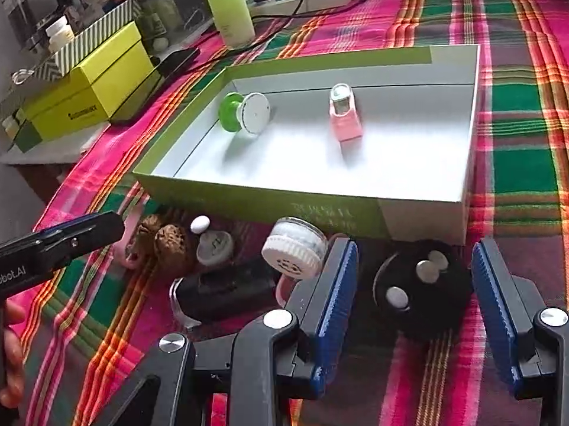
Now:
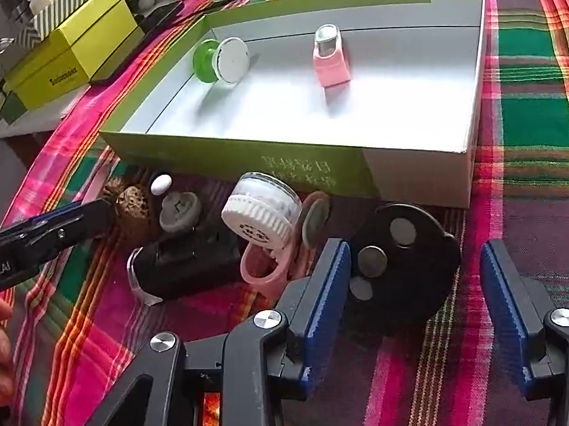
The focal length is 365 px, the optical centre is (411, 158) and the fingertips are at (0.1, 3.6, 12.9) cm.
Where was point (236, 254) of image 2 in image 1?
[272, 285]
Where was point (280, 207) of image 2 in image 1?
[311, 245]
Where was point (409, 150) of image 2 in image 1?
[415, 200]
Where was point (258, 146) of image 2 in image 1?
[286, 194]
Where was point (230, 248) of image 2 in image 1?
[265, 279]
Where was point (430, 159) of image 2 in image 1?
[432, 207]
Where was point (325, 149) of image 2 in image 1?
[346, 198]
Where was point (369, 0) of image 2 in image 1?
[377, 61]
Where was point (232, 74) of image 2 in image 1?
[255, 126]
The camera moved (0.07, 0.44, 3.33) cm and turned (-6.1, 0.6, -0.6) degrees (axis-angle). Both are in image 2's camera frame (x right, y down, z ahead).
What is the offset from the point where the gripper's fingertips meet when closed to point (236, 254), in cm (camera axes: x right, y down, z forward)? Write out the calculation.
Match in image 1: (272, 285)
Lens distortion: too large to triangulate
Estimated depth ~ 13.2 cm
Right of the camera ~ -7.0 cm
Down from the camera ~ 3.9 cm
Offset = (right, down, depth) - fingertips = (-7.0, 3.9, 13.2) - (0.1, 3.6, 12.9) = (-7.1, 0.3, 0.3) cm
Is that point where the fingertips would close? no
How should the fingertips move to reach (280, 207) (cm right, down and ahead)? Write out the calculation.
Match in image 1: (311, 245)
Lens distortion: too large to triangulate
Estimated depth ~ 12.2 cm
Right of the camera ~ -4.6 cm
Down from the camera ~ 1.7 cm
Offset = (right, down, depth) - fingertips = (-4.6, 1.7, 12.2) - (0.1, 3.6, 12.9) = (-4.7, -1.9, -0.7) cm
Is that point where the fingertips would close? no
